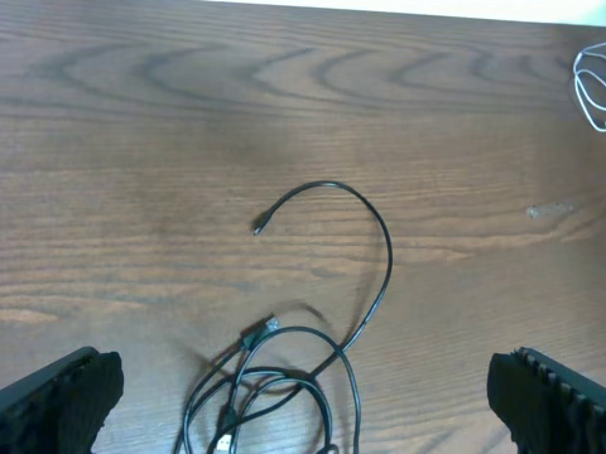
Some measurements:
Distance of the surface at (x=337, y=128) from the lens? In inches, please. Close to 19.4in.
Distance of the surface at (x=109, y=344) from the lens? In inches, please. Close to 14.5in.
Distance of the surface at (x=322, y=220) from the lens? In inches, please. Close to 18.0in.
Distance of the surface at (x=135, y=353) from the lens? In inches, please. Close to 14.7in.
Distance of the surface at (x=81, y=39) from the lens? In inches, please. Close to 17.3in.
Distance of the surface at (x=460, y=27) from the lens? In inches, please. Close to 23.5in.
